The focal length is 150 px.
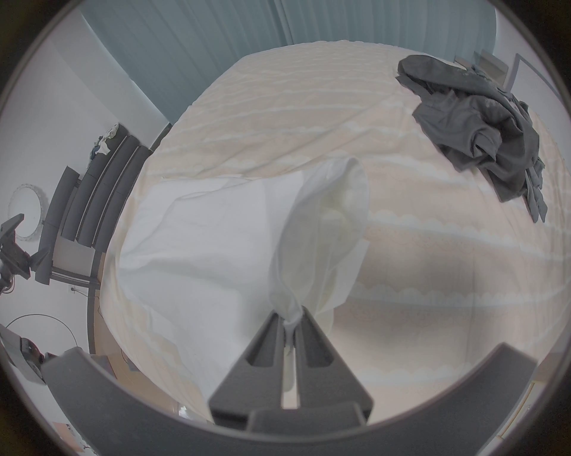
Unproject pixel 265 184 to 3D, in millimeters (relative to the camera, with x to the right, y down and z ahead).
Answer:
(-20, -44, 151)

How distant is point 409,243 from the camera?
4.98 inches

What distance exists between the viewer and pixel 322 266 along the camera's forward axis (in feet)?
0.400

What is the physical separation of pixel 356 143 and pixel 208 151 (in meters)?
0.260

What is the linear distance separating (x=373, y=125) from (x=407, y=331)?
0.265 meters

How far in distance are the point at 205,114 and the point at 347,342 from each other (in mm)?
568

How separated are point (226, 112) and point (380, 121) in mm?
342

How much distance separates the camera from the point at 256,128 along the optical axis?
0.246m

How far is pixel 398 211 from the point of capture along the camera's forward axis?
0.459 ft

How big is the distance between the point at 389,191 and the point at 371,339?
150 millimetres

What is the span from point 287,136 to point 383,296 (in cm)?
24.2

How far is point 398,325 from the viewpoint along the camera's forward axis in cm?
10.3

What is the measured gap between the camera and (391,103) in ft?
0.647

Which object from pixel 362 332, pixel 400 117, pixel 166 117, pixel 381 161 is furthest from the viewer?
pixel 166 117

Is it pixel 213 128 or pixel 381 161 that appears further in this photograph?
pixel 213 128

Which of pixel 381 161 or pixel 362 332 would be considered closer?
pixel 362 332

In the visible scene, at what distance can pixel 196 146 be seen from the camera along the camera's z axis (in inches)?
11.17

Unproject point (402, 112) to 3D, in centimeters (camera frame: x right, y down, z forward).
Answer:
(20.2, -20.0, 18.5)

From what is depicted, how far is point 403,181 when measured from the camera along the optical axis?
0.148 metres

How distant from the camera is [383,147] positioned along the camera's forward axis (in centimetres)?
16.9

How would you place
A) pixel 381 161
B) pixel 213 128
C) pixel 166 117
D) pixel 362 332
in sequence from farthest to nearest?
pixel 166 117, pixel 213 128, pixel 381 161, pixel 362 332

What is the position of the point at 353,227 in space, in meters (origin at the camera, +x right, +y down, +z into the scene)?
(0.063, -0.001, 0.135)

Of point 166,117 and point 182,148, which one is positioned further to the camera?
point 166,117
